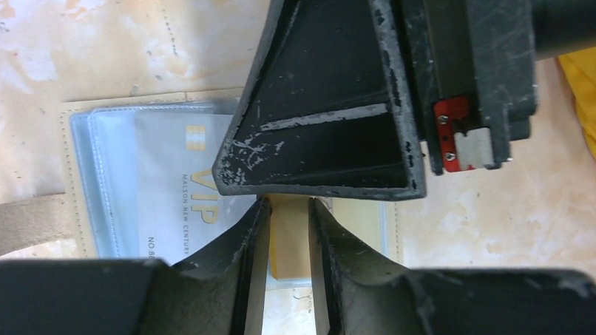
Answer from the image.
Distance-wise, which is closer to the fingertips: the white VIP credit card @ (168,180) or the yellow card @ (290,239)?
The yellow card.
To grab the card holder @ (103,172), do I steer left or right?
Left.
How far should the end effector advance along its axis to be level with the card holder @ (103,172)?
About 0.007m.
